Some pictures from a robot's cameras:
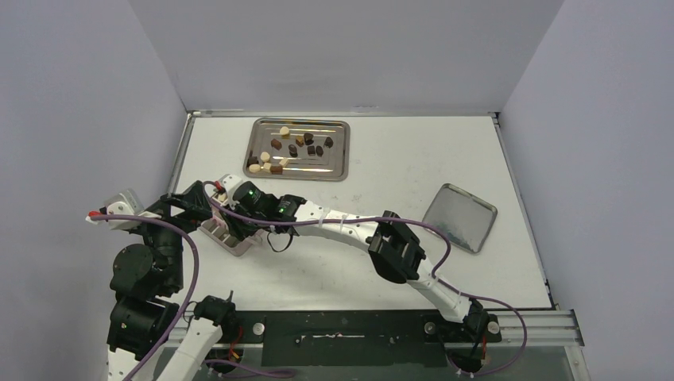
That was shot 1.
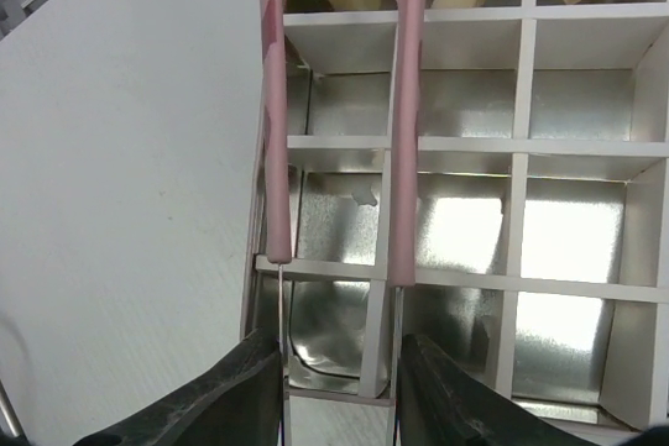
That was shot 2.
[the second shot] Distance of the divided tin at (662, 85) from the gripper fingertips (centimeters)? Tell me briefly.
13.3 centimetres in a straight line.
